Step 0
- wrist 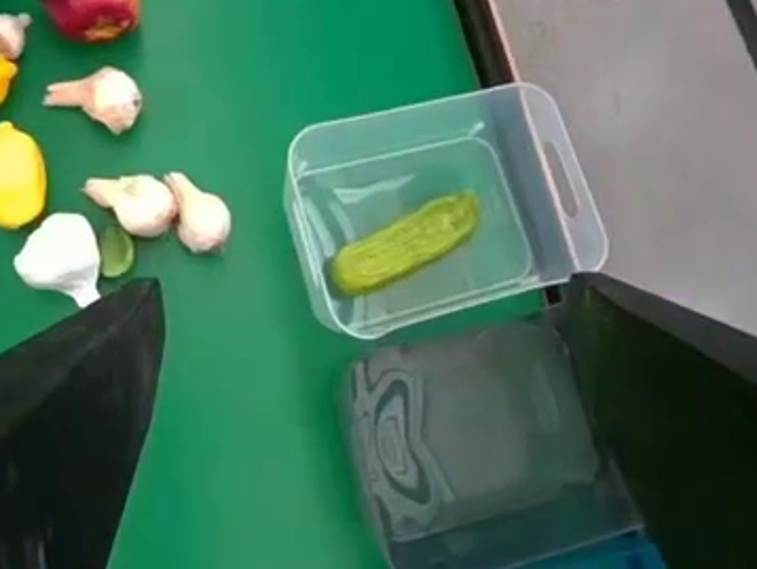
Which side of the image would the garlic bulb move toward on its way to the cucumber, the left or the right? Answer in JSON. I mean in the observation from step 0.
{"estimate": "right"}
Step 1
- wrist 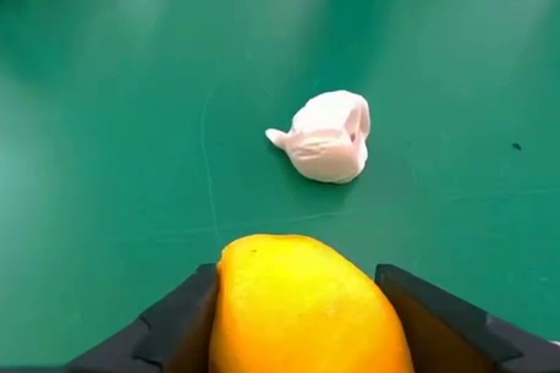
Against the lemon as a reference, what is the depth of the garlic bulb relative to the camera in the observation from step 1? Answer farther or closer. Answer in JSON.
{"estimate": "farther"}
